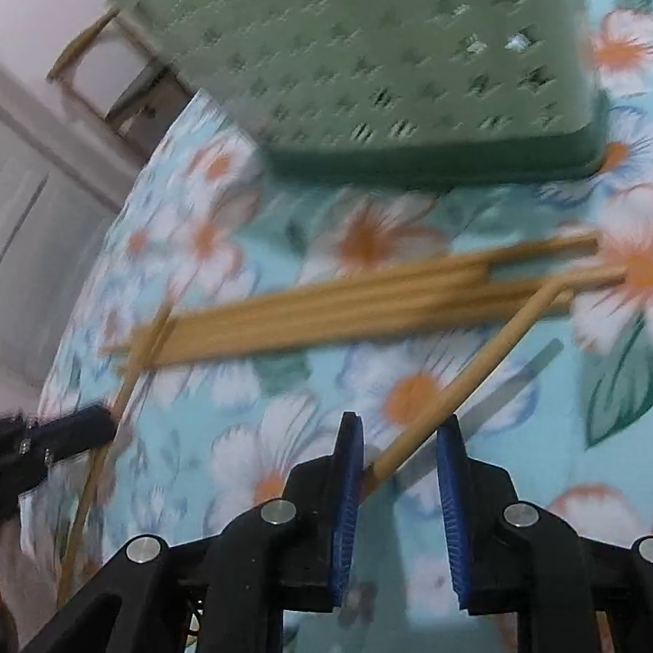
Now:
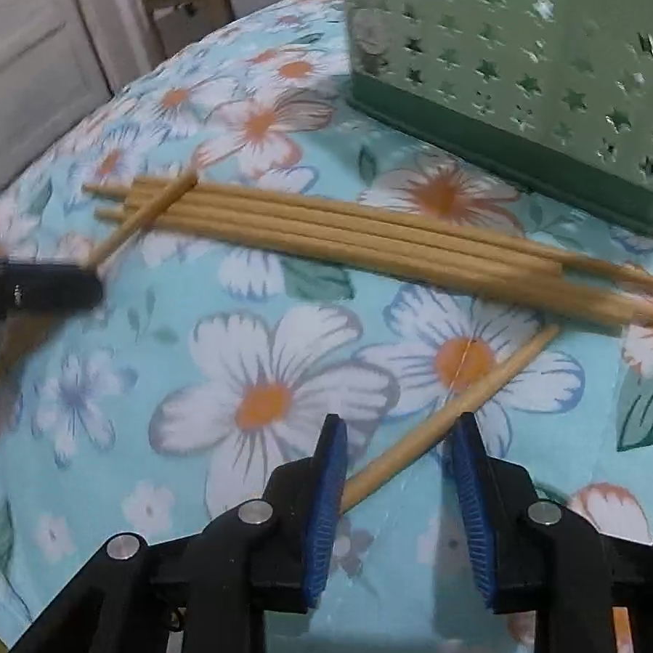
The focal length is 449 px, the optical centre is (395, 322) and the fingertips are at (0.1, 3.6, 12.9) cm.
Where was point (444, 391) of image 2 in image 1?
[399, 429]
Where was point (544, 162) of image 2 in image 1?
[449, 155]
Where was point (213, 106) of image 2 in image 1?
[167, 236]
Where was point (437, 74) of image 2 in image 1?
[313, 126]
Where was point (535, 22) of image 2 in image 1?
[345, 43]
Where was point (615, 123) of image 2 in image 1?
[479, 90]
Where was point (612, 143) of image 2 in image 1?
[491, 109]
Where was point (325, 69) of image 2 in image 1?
[242, 153]
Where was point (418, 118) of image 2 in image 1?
[329, 166]
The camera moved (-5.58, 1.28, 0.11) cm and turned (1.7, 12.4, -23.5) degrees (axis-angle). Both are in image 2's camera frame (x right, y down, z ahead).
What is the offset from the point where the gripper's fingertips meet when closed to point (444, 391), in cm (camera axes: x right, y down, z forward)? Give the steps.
Match in image 1: (399, 429)
Lens distortion: small
With the camera's turn undone = (399, 429) rotated by (-1.7, -12.4, 23.5) degrees = (255, 419)
Disparity in x = 255 - 444 = -189 px
Pixels from centre = 255 - 395 = -140 px
Depth = (focal length · move right - pixels from centre · move ahead) / disparity = (449 · (-5.58) - (-140) · 0.11) / (-189) = (-2505.42 - (-15.4)) / (-189) = -2490.02 / (-189) = 13.2 cm
Right of the camera = (x - centre x) · depth / focal length = (444 - 395) · 13.2 / 449 = 1.4 cm
Down from the camera = (y - centre y) · depth / focal length = (391 - 322) · 13.2 / 449 = 2.0 cm
From the fingertips = (right, down, depth) - fingertips = (1.4, 2.0, 13.2) - (0.1, 3.6, 12.9) = (1.3, -1.6, 0.3) cm
Would closing now pinch that exact spot? maybe
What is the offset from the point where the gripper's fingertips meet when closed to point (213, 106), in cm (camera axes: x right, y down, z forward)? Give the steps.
Match in image 1: (167, 236)
Lens distortion: significant, but it mostly cancels in the depth
With the camera's turn undone = (167, 236) rotated by (-1.7, -12.4, 23.5) degrees = (95, 123)
Disparity in x = 95 - 213 = -118 px
Pixels from centre = 95 - 395 = -300 px
Depth = (focal length · move right - pixels from centre · move ahead) / disparity = (449 · (-5.58) - (-300) · 0.11) / (-118) = (-2505.42 - (-33)) / (-118) = -2472.42 / (-118) = 21.0 cm
Right of the camera ≈ -10.0 cm
Down from the camera ≈ -11.8 cm
From the fingertips = (right, down, depth) - fingertips = (-10.0, -11.8, 21.0) - (0.1, 3.6, 12.9) = (-10.1, -15.4, 8.1) cm
Would closing now pinch that exact spot? no
